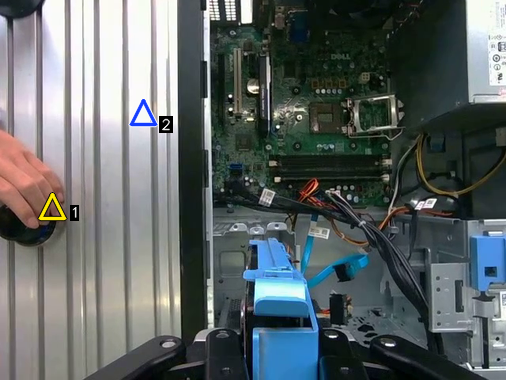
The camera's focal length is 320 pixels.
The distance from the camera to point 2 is 43.8 cm.
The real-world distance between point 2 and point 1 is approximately 17.0 cm.
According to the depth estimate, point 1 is 39.8 cm from the camera.
